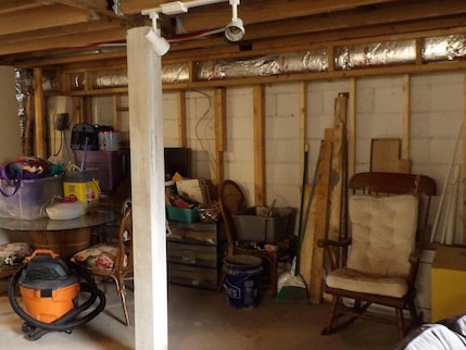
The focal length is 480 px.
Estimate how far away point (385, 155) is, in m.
3.67
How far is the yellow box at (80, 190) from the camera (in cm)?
381.2
